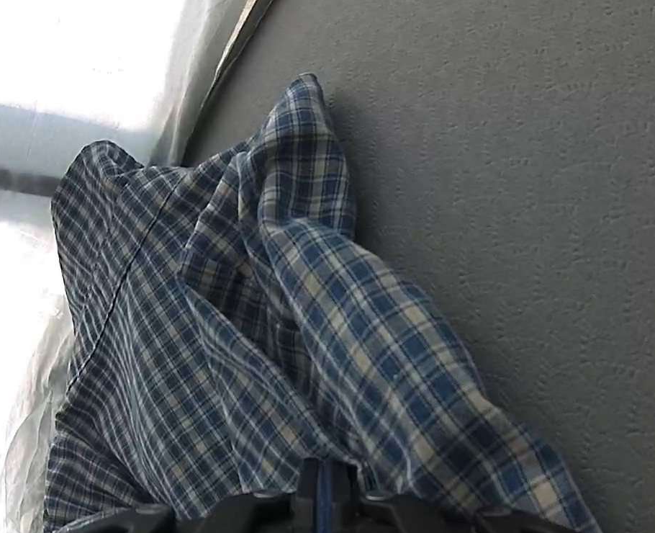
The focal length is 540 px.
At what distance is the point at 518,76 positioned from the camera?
0.445 feet

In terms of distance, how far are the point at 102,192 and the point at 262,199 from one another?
0.146 metres

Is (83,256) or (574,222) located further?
(83,256)

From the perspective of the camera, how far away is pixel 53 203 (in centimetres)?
29.3

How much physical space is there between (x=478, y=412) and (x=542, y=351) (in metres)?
0.025

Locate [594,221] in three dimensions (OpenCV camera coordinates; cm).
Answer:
(6.1, -1.2, 11.3)

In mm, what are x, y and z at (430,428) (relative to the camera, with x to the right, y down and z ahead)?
(22, 34, 108)

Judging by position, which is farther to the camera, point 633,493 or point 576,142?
point 576,142

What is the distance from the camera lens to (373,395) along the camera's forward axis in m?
0.122

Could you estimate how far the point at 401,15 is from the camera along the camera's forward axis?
178 millimetres

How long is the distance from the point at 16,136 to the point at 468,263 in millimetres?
259

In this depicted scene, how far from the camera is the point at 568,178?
11.9cm

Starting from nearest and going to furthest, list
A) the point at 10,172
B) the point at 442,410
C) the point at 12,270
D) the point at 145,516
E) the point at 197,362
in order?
the point at 145,516, the point at 442,410, the point at 197,362, the point at 10,172, the point at 12,270

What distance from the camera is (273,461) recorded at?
15.5 cm

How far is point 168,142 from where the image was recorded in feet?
0.980

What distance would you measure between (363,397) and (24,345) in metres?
0.378

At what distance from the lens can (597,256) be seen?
0.111 m

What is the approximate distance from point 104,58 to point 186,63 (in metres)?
0.046

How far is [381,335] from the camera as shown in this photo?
125 millimetres

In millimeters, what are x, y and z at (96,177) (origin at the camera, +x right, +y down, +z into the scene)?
(-125, -51, 272)

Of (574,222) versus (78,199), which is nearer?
(574,222)

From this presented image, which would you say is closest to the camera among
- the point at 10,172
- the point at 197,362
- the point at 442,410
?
the point at 442,410

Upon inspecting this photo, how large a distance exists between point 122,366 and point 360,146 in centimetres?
16.8
